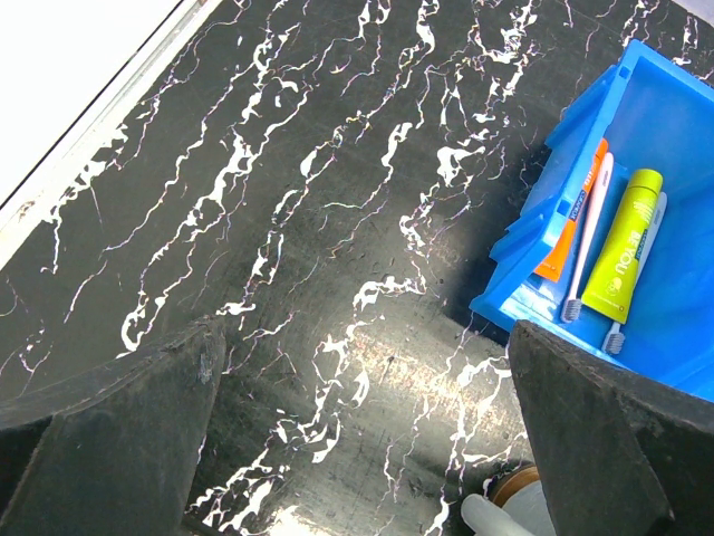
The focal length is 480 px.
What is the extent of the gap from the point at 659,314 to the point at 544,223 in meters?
0.149

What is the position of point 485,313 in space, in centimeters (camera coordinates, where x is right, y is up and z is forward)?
(10.3, -3.6, 38.0)

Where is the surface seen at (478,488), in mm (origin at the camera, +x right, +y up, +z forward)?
(97, -175, 376)

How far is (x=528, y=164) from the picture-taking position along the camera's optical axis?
461 mm

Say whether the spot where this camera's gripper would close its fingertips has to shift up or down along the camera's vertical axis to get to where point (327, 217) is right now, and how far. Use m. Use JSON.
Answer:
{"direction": "up", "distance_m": 0.062}

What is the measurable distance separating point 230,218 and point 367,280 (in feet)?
0.407

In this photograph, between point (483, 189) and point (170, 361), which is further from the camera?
point (483, 189)

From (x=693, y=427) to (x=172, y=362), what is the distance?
102 mm

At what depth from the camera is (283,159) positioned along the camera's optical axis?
0.421m

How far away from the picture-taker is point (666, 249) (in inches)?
16.81

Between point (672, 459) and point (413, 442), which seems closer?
point (672, 459)

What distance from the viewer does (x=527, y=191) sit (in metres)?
0.453

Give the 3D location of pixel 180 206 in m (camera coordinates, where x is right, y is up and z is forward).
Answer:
(-0.143, 0.050, 0.395)

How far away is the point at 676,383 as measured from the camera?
1.117 ft

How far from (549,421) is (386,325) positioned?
28.3 cm

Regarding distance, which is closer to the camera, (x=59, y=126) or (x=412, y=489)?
(x=412, y=489)

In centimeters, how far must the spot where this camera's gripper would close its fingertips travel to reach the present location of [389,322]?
25.2

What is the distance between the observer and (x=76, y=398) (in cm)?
8.7

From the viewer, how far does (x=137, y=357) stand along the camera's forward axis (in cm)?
10.9

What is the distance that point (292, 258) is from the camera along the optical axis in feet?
1.312

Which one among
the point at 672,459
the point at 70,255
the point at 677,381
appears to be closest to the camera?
the point at 672,459

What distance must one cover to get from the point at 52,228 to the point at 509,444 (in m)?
0.399

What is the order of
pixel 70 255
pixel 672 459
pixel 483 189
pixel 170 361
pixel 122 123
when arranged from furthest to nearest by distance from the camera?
1. pixel 483 189
2. pixel 122 123
3. pixel 70 255
4. pixel 170 361
5. pixel 672 459

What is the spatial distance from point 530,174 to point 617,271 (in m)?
0.120

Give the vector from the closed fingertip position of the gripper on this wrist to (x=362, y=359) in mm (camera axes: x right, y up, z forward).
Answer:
(2, -54, 238)

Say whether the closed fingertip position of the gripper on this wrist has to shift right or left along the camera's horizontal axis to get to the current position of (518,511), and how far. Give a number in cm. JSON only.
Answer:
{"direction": "right", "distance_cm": 10.6}

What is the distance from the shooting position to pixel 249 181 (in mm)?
410
